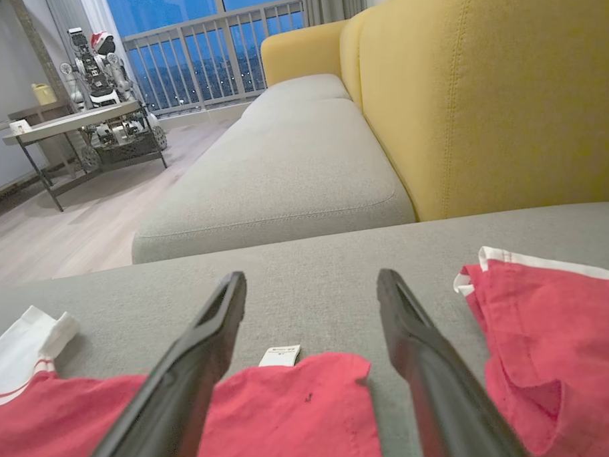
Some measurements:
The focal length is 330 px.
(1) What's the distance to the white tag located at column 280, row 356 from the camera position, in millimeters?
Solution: It's 261mm away.
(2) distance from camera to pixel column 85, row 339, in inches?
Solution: 13in from the camera.
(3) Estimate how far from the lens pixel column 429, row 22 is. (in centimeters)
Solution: It's about 45cm away.
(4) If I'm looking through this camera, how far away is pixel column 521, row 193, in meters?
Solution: Close to 0.47m.
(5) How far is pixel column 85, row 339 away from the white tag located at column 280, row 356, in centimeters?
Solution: It comes to 22cm.
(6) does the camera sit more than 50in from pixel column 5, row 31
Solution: yes
